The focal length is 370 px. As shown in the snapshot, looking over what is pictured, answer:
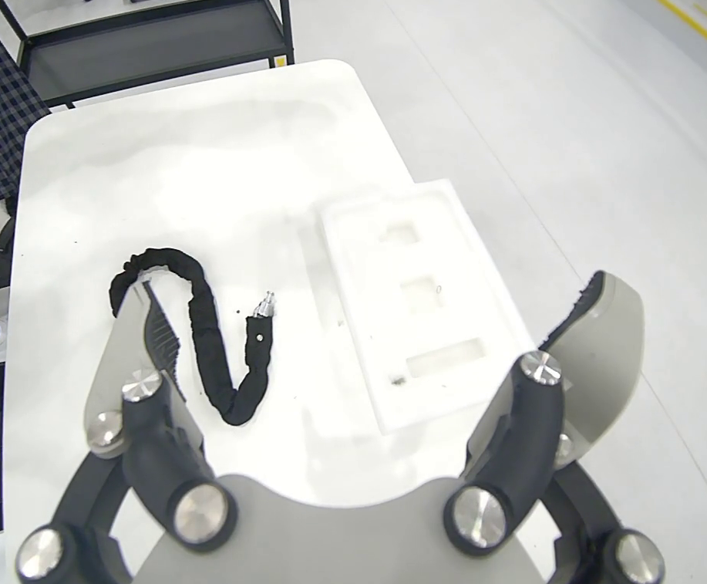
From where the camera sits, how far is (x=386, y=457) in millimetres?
430

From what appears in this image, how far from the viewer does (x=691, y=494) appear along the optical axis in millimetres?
930

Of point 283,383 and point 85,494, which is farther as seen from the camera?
point 283,383

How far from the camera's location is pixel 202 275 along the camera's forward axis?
19.15 inches

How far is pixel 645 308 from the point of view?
1139mm

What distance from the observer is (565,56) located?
1.650m

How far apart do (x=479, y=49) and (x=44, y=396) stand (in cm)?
201.4

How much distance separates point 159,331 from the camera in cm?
10.7

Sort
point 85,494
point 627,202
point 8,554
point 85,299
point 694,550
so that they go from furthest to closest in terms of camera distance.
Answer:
point 627,202 → point 694,550 → point 85,299 → point 8,554 → point 85,494

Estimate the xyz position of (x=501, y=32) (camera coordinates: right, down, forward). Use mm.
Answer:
(744, -1310, 1707)

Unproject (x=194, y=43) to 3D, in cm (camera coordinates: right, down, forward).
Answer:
(-45.2, -69.7, 96.5)

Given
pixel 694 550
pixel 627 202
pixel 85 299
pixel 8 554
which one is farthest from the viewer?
pixel 627 202

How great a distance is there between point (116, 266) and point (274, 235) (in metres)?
0.217

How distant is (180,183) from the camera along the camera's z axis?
1.829 feet

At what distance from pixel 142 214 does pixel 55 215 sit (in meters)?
0.130

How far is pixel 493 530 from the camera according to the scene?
5.8cm

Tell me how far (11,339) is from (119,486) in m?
0.540

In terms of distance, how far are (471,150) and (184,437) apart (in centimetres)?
150.6

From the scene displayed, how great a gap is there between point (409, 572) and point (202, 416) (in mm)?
438

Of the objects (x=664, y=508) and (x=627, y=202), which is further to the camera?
(x=627, y=202)

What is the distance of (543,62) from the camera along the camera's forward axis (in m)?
1.620

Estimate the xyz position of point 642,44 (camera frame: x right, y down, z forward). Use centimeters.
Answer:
(153.9, -130.7, 173.2)

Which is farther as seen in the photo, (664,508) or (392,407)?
(664,508)
